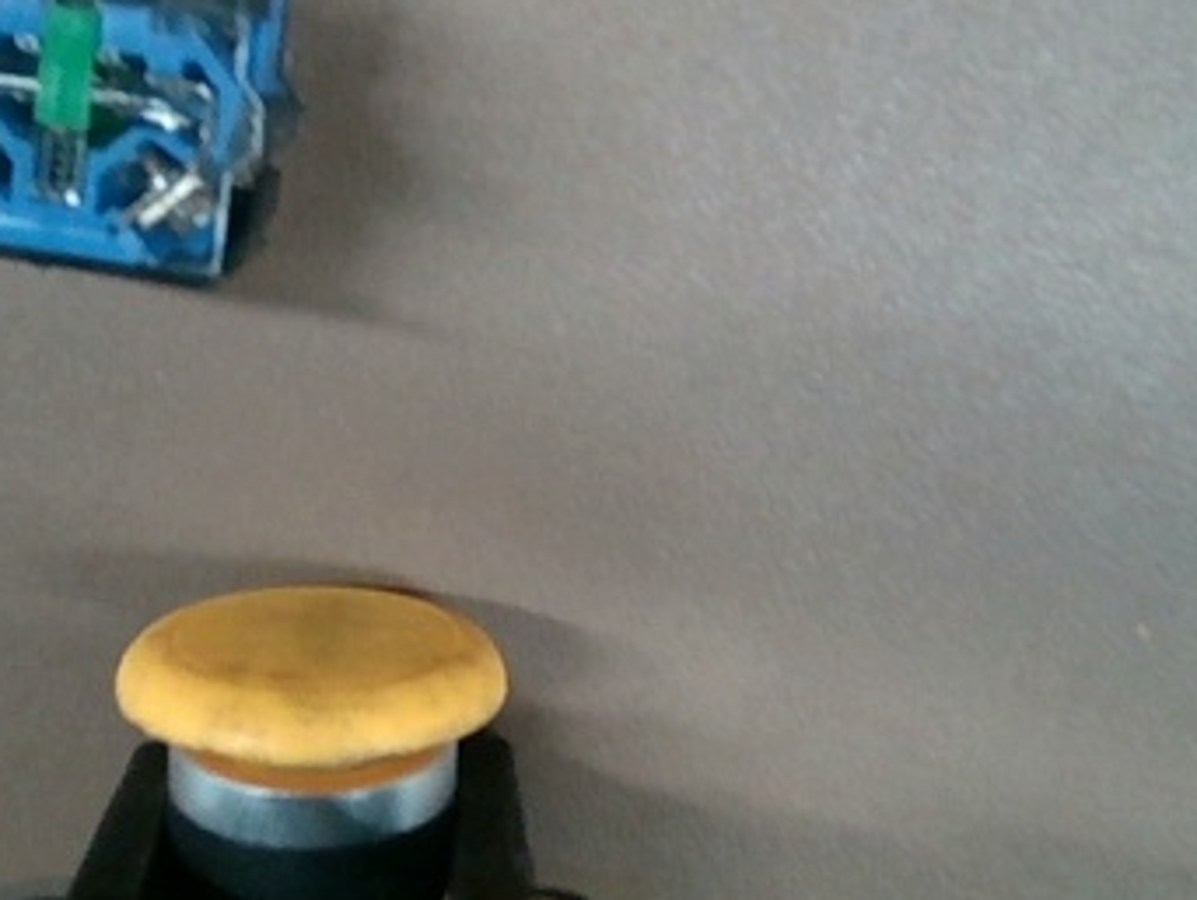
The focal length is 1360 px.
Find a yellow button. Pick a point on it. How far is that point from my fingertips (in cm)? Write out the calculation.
Where the fingertips would meet: at (321, 814), depth ≈ 16.4 cm
Yellow button: at (320, 681), depth ≈ 13.0 cm
Ahead = object depth - fingertip depth = 13.0 - 16.4 = -3.4 cm
Right of the fingertips ≈ 0.2 cm
Down from the fingertips ≈ -2.5 cm
Total distance = sqrt(ahead^2 + right^2 + down^2) = sqrt((-3.4)^2 + 0.2^2 + (-2.5)^2) = 4.2 cm
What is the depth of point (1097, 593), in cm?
15.2
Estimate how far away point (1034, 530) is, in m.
0.151
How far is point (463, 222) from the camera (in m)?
0.151
